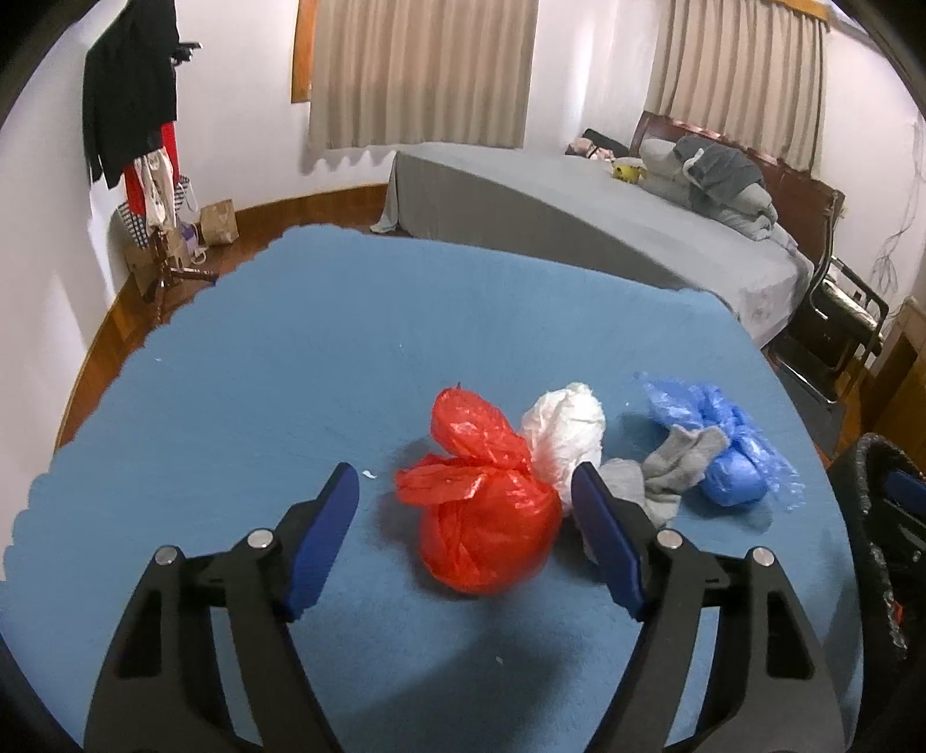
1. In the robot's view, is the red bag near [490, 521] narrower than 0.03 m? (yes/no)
No
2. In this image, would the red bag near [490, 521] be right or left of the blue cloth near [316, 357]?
Right
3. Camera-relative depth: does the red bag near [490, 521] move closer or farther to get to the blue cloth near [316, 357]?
Farther
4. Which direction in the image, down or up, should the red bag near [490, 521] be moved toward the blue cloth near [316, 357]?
Up
